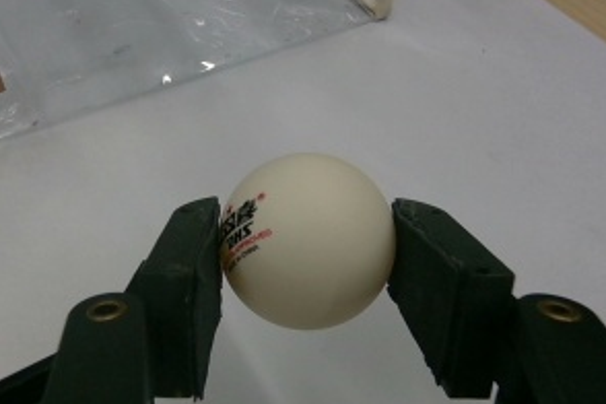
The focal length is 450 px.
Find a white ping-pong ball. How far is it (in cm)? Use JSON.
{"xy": [308, 240], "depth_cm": 7.1}
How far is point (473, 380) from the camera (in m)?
0.074
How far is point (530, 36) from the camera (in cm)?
28.6
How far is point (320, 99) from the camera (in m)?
0.239
